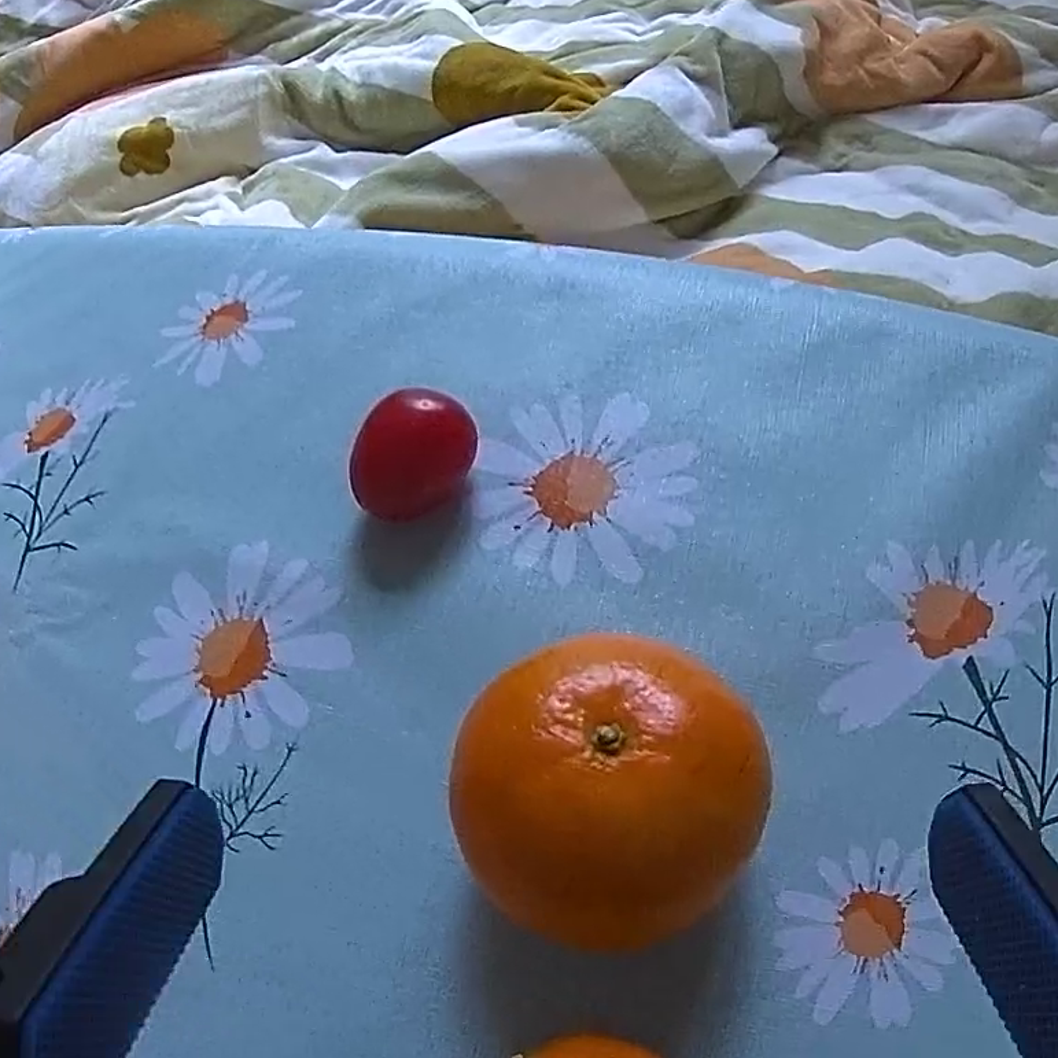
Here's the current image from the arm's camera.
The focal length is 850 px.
**So between the orange at <608, 766> and the red cherry tomato at <410, 463>, which one is the smaller item in reality?**
red cherry tomato

**Does the red cherry tomato at <410, 463> lie closer to the camera than the orange at <608, 766>, or farther from it?**
farther

**Which direction in the image, down or up, should the red cherry tomato at <410, 463> be moved toward the orange at <608, 766>?**
down

**Direction check: does moving the red cherry tomato at <410, 463> to the orange at <608, 766> mean going left or right in the image?**
right

